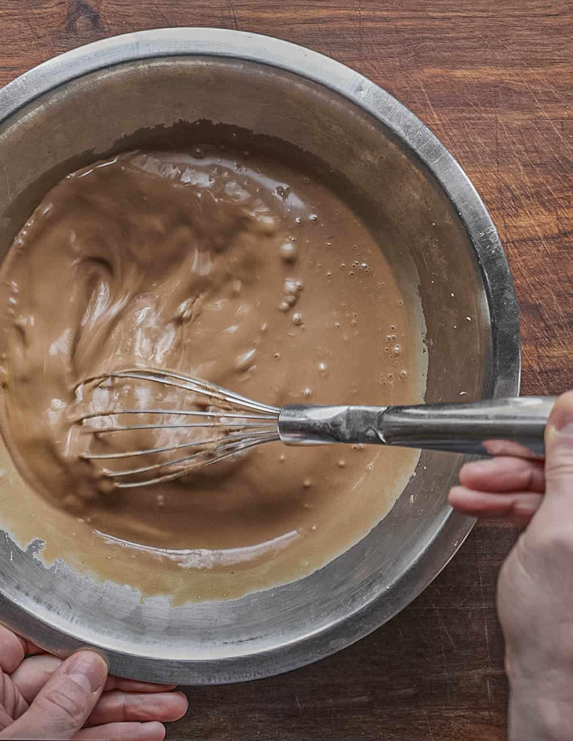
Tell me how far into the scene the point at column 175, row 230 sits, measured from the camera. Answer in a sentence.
The depth is 23.1 in.
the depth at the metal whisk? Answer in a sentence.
The depth is 18.8 in.
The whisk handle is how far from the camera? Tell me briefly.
17.5 in, roughly.
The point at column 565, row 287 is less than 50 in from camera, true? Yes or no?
yes
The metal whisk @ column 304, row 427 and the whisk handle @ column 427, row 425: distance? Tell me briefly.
Roughly 2.5 in.
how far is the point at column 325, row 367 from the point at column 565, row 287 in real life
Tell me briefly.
roughly 5.7 in
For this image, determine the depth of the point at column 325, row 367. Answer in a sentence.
It's 22.9 in away.
